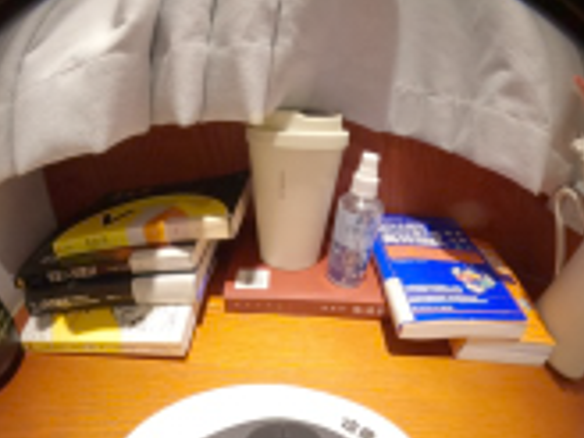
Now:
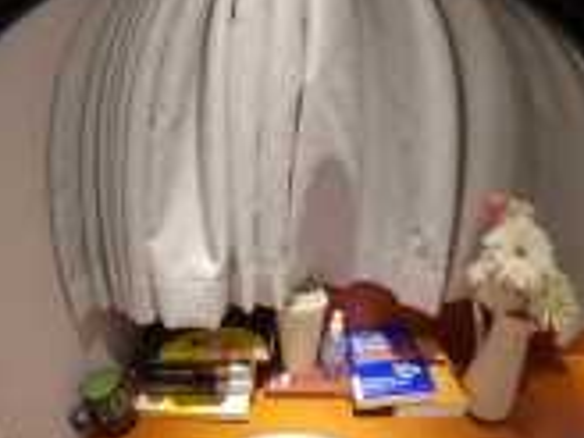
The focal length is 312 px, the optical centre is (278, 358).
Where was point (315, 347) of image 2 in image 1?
[320, 219]
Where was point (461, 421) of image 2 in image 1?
[540, 376]
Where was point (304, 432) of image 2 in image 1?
[298, 383]
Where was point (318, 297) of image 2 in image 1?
[332, 124]
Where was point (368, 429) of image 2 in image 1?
[417, 378]
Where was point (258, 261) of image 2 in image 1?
[214, 37]
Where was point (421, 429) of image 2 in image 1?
[498, 384]
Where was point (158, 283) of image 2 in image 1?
[18, 101]
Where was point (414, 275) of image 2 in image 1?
[504, 122]
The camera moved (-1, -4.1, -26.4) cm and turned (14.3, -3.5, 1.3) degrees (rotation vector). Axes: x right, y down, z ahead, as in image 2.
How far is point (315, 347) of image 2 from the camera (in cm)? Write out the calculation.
Match in image 1: (320, 219)
Lens distortion: too large to triangulate
Estimated depth: about 56.1 cm
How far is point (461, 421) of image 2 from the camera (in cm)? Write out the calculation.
Match in image 1: (540, 376)
Lens distortion: too large to triangulate
Estimated depth: about 50.0 cm
